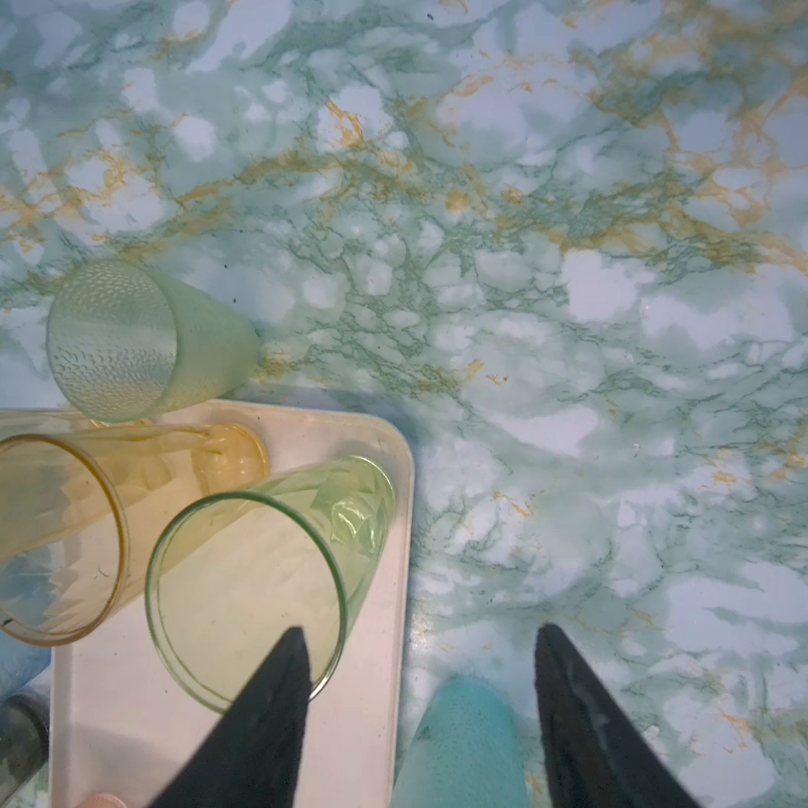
### the pale green tumbler at (148,346) less than 8cm from the end effector fingertips
(A) No
(B) Yes
A

### Lateral offset, tool tip to the tray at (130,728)?
(A) right by 21.4cm
(B) left by 21.4cm
B

### Along the gripper's forward direction, how far do the fingertips have left to the tray?
(A) 20.4cm
(B) 9.3cm
(C) 6.2cm
(D) 13.8cm
D

### In the wrist image, what vertical offset does the tray have from the end effector's pointing axis?
(A) down by 27.7cm
(B) up by 27.7cm
A

